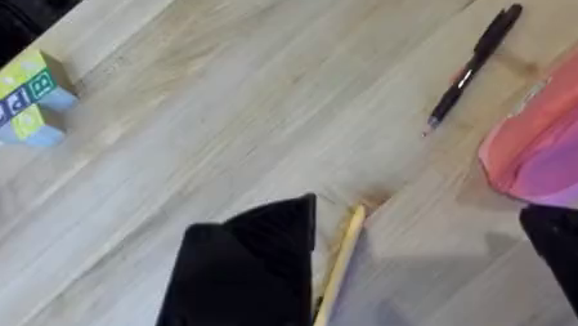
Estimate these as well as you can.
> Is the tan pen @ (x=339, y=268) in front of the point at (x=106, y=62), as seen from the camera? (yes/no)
yes
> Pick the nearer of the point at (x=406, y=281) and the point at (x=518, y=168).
point at (x=518, y=168)
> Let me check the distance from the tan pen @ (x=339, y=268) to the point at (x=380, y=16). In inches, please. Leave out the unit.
9.4
